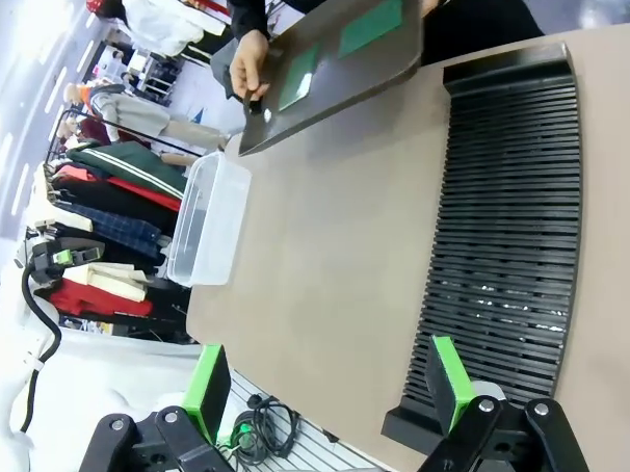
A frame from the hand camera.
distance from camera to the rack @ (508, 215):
372 millimetres.
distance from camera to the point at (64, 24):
4140 millimetres.
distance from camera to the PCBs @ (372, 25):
521 millimetres.
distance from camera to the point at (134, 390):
1745 millimetres.
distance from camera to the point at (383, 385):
474 millimetres.
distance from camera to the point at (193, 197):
976 millimetres.
